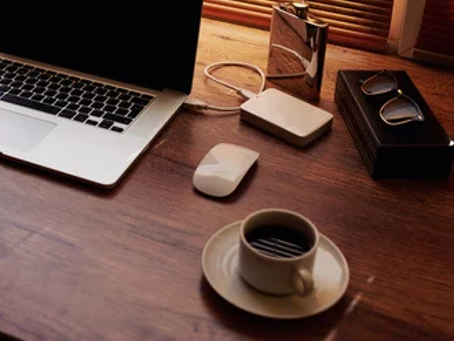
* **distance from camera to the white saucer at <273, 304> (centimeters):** 128.5
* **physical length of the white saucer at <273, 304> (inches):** 6.1
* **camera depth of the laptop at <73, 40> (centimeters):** 165.0
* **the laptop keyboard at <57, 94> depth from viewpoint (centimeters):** 159.7
